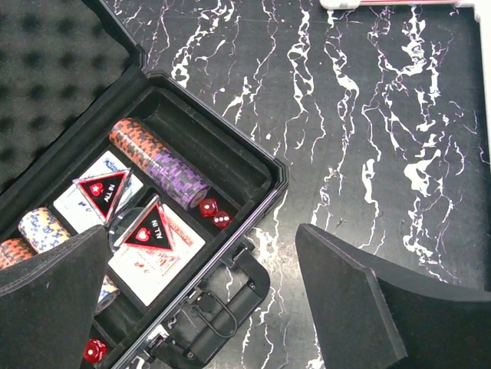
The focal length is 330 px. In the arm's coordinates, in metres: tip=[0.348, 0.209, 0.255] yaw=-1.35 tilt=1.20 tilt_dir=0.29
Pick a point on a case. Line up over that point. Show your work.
Case: pixel (144, 332)
Where the gripper would land: (237, 268)
Error right in the image ≈ -0.089 m
Error up in the image ≈ -0.059 m
Image right, in the arm's axes = (cos(yaw), sin(yaw)) = (cos(-1.35), sin(-1.35)) = (0.219, -0.976)
Image up, in the arm's axes = (-sin(yaw), cos(yaw)) = (0.976, 0.219)
Move = error right × image right + error up × image up = -0.089 × (0.219, -0.976) + (-0.059) × (0.976, 0.219) = (-0.077, 0.074) m
New position = tip + move = (0.348, 0.209) + (-0.077, 0.074) = (0.271, 0.283) m
Distance to move = √((-0.077)² + 0.074²) = 0.107 m
Lined up to begin with (within 0.02 m)? 0.107 ≥ 0.02, so no
